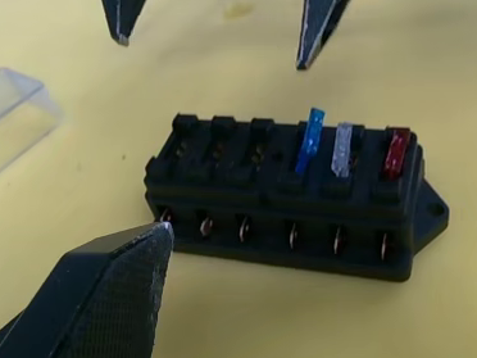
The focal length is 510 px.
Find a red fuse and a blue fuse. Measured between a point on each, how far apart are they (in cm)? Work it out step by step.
Red fuse: at (394, 162), depth ≈ 14.5 cm
Blue fuse: at (309, 149), depth ≈ 15.3 cm
Offset in the image plane ≈ 2.4 cm
Depth offset = 15.3 − 14.5 = 0.8 cm
Distance = √(offset in the image plane² + depth offset²) = √(2.4² + 0.8²) = 2.5 cm
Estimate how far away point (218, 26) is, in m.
0.272
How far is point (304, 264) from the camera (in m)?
0.159
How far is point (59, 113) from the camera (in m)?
0.236
